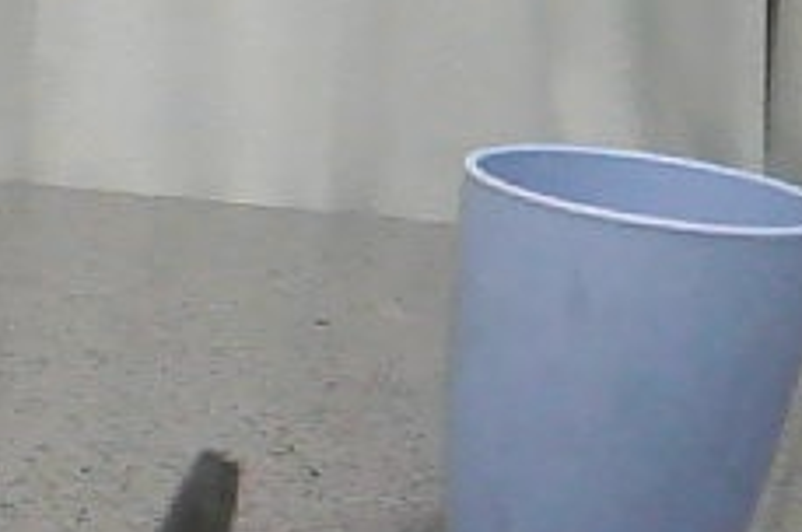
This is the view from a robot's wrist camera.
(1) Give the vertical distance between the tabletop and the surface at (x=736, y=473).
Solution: Approx. 5.3 cm
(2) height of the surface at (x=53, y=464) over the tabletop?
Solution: Approx. 0.0 cm
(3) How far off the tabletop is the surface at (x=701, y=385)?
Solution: Approx. 7.4 cm
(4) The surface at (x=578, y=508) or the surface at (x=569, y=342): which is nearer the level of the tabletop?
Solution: The surface at (x=578, y=508)
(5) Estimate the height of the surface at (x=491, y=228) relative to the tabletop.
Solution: Approx. 9.7 cm
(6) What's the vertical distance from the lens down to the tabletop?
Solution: Approx. 17.3 cm
